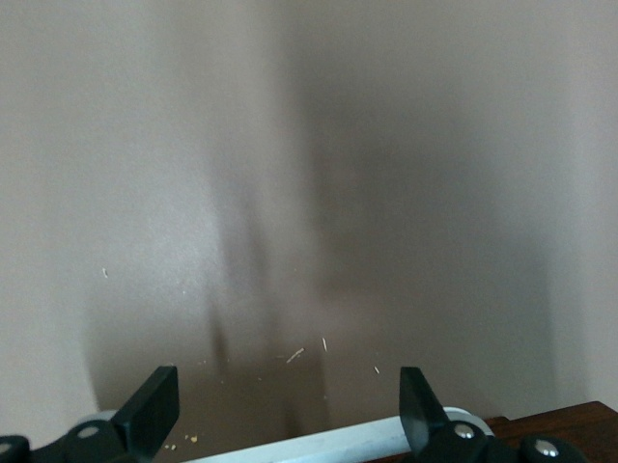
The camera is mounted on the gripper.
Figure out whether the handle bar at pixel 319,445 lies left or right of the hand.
Right.
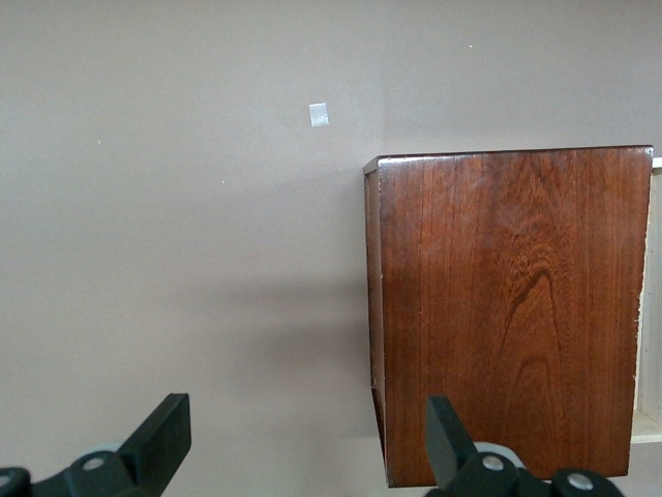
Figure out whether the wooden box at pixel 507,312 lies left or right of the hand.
Right.
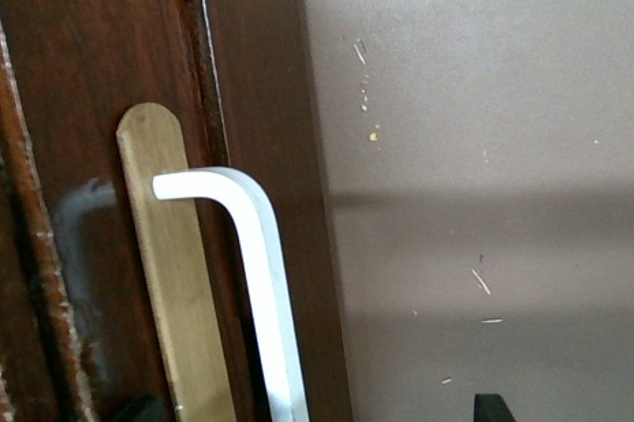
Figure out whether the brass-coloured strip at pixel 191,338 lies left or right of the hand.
Left.
